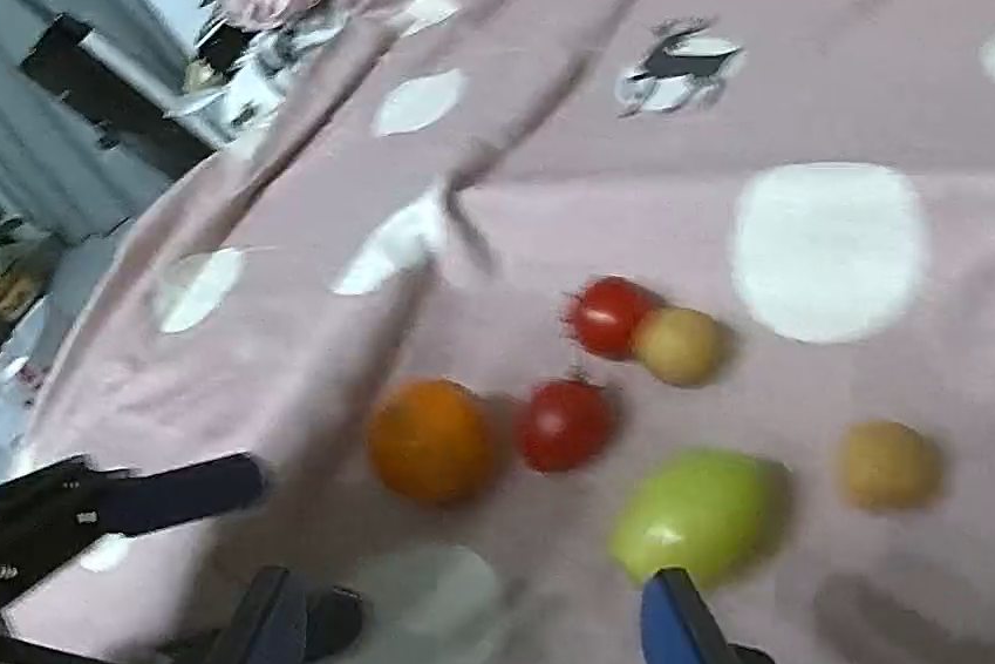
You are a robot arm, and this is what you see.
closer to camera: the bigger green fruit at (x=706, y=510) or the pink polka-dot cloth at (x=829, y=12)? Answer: The bigger green fruit.
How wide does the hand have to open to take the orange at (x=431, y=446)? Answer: Approximately 4.2 centimeters.
